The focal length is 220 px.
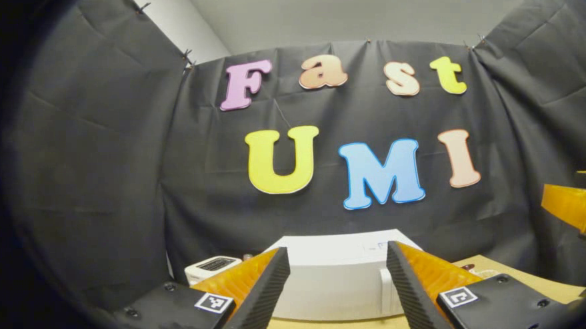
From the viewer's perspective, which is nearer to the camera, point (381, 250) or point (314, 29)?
point (381, 250)

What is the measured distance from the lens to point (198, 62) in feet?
4.527

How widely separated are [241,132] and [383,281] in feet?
3.102

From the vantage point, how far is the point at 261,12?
2030 millimetres

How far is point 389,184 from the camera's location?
859 mm

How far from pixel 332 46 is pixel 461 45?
1005 millimetres

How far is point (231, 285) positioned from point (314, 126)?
3.097 ft

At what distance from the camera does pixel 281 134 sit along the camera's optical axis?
1.017 m

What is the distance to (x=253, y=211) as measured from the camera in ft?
3.071

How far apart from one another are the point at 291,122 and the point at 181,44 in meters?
1.942

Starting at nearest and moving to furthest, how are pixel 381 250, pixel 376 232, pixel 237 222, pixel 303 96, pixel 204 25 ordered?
pixel 381 250 → pixel 376 232 → pixel 237 222 → pixel 303 96 → pixel 204 25

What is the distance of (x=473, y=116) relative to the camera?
0.827 meters

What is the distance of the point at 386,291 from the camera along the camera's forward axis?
0.393 meters

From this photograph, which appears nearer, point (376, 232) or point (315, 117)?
point (376, 232)

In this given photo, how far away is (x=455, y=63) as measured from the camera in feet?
3.063

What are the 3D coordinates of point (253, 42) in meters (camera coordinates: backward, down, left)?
(-2.575, -1.943, 0.654)

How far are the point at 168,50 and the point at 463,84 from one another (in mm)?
1892

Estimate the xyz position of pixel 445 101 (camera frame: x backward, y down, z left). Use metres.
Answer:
(-0.887, -0.384, -0.813)

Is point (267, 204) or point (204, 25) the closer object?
point (267, 204)

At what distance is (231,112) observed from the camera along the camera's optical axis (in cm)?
112.2

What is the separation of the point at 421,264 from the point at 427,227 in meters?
0.863

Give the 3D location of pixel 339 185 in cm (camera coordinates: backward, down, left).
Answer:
(-90.3, 10.5, -20.0)

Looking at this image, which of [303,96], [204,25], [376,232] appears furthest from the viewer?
[204,25]
